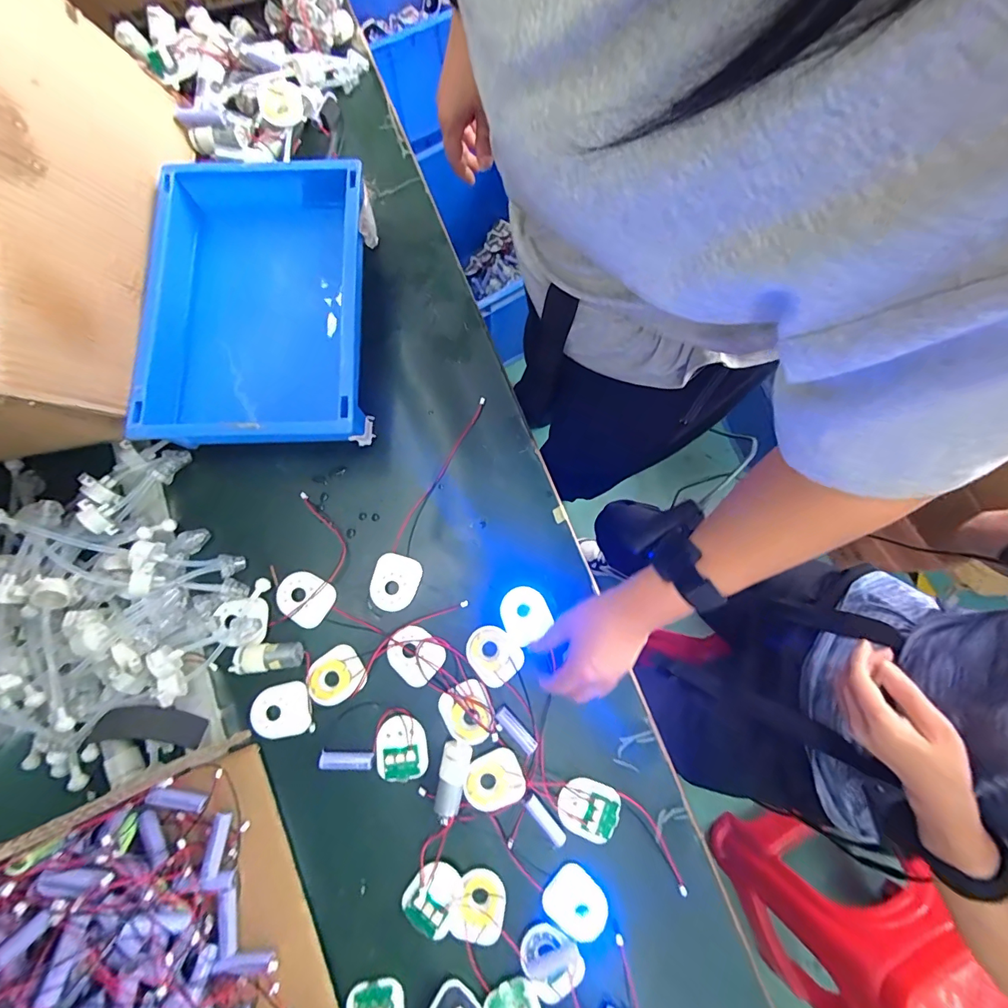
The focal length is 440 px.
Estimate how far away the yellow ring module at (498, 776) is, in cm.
43.5
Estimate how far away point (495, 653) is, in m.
0.46
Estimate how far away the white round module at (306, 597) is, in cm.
46.7
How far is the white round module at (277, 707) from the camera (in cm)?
44.7
